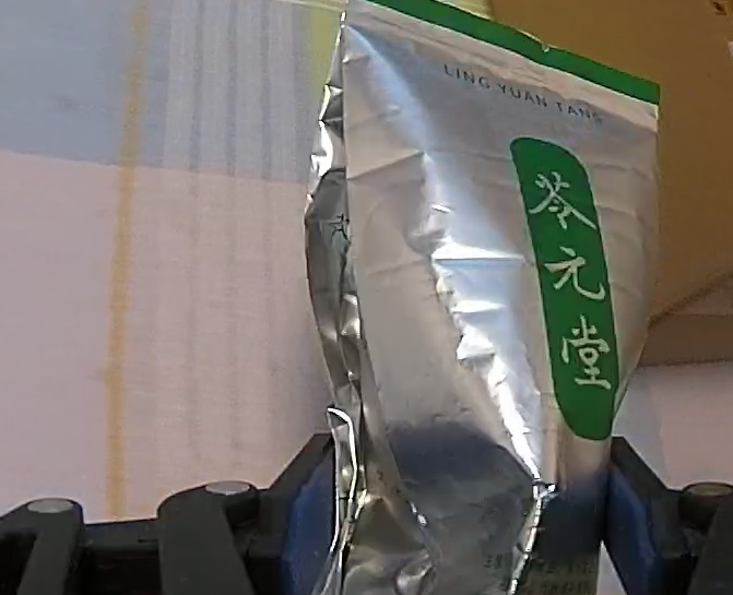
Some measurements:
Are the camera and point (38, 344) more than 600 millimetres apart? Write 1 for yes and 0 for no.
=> 0
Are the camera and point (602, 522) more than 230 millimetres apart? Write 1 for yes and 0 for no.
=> 0
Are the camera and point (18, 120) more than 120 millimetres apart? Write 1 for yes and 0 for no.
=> 1
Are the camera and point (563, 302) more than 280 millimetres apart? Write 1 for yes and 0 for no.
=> 0
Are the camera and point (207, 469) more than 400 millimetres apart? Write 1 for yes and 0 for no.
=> 0
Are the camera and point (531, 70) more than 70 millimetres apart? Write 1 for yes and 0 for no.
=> 1
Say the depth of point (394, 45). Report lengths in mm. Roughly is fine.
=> Somewhere near 148 millimetres.
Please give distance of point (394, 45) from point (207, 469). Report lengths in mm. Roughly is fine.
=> They're about 162 millimetres apart.
